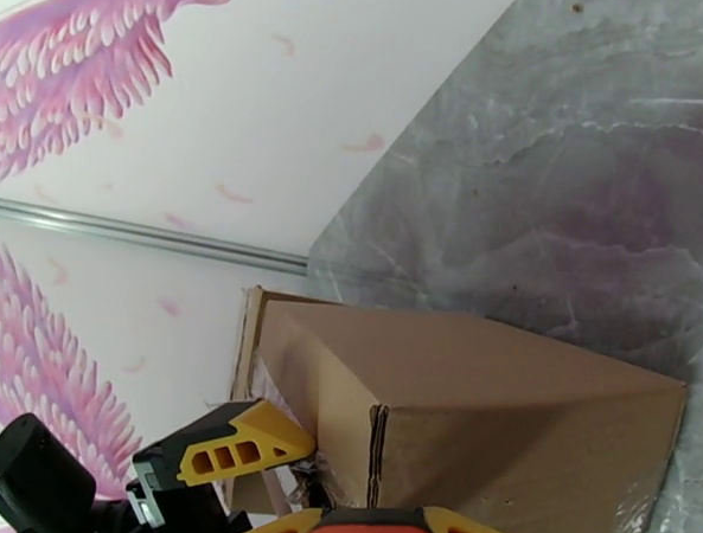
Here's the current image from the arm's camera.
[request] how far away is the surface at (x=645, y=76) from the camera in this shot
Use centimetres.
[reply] Approximately 26.4 centimetres.
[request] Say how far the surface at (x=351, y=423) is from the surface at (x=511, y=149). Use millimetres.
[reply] Approximately 309 millimetres.
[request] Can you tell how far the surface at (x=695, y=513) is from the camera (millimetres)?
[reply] Approximately 177 millimetres.
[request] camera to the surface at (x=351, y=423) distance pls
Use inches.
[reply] Approximately 6.8 inches.
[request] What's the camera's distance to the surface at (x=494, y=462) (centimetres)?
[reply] Approximately 16.3 centimetres.
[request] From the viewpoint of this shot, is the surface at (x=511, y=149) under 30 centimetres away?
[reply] No.
